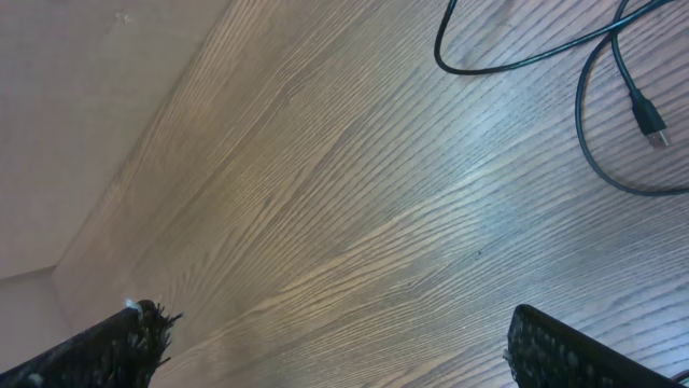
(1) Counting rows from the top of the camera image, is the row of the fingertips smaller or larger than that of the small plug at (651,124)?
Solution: larger
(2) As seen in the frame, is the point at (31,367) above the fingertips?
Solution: no
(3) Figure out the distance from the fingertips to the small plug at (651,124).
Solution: 0.319 metres
